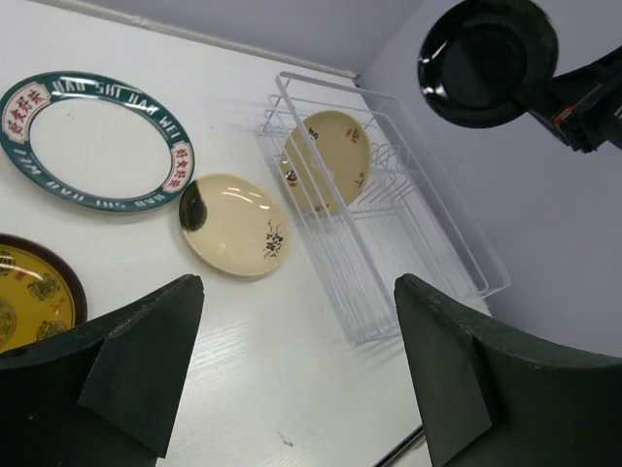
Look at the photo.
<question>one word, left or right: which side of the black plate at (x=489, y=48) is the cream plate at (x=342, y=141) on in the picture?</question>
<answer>Left.</answer>
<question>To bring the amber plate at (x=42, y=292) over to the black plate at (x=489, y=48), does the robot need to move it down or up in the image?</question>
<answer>Up.</answer>
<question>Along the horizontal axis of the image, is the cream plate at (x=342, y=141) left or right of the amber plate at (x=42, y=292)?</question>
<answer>Right.</answer>
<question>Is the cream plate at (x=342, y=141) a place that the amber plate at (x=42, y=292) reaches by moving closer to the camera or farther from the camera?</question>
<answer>Farther.</answer>
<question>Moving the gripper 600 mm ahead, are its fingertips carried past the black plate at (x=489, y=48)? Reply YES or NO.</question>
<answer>YES.</answer>
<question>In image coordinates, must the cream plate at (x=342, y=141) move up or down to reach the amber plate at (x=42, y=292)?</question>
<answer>Down.</answer>
